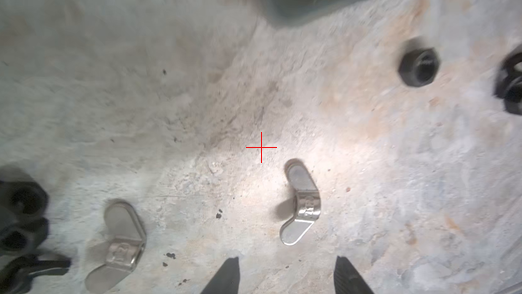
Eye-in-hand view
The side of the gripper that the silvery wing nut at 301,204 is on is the right.
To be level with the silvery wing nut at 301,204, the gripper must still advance 66 millimeters.
